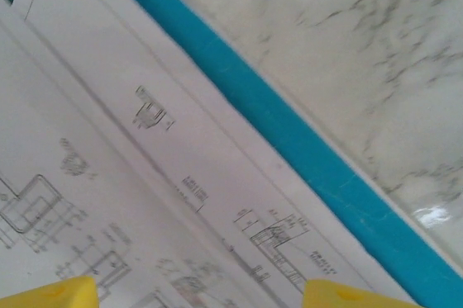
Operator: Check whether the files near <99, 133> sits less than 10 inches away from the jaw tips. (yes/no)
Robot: Yes
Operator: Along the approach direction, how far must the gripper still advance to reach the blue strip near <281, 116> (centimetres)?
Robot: 7.1 centimetres
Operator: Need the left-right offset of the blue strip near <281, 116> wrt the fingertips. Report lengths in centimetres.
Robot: Right by 3.5 centimetres
